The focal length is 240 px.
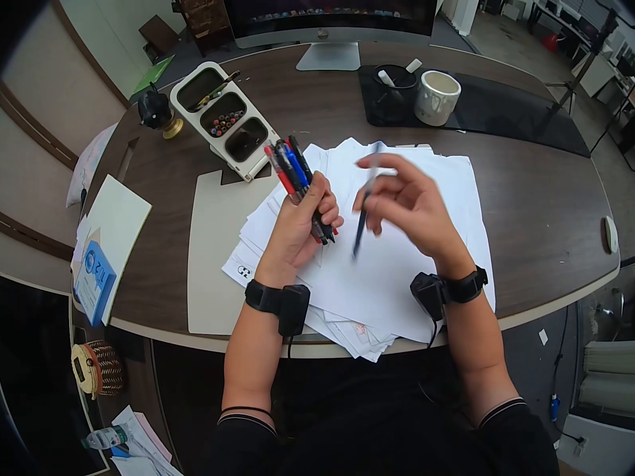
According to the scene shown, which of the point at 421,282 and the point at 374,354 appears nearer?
the point at 421,282

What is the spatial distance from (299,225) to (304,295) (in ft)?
0.281

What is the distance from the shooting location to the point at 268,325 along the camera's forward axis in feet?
1.012

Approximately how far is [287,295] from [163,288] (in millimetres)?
285

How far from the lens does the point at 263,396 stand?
0.969 ft

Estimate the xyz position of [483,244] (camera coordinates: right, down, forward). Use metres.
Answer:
(0.285, 0.010, 0.349)

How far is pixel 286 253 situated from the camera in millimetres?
302

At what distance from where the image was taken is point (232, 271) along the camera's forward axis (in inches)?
15.52

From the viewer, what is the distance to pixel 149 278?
40.3 centimetres

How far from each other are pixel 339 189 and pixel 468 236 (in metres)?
0.234

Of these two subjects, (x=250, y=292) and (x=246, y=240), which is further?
(x=246, y=240)

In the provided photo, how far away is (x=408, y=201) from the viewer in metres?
0.257

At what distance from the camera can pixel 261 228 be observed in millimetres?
410

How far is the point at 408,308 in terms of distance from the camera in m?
0.335

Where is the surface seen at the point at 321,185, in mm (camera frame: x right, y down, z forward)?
(4, -61, 279)

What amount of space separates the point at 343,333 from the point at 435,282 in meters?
0.159

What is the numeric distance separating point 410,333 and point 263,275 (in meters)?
0.229

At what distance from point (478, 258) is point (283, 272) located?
0.313m

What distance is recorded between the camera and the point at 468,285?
0.802 feet

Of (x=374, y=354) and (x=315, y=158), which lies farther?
(x=315, y=158)

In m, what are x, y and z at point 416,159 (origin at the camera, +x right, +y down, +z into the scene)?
(0.173, -0.141, 0.391)
